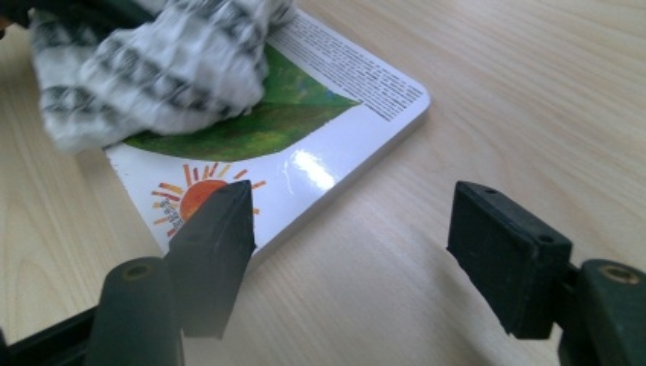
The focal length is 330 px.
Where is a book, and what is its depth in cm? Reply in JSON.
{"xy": [342, 105], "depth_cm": 14.7}
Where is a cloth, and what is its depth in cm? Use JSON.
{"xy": [165, 78], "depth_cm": 12.2}
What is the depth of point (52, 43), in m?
0.142
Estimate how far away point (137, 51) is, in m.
0.122
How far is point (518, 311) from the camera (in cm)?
7.0
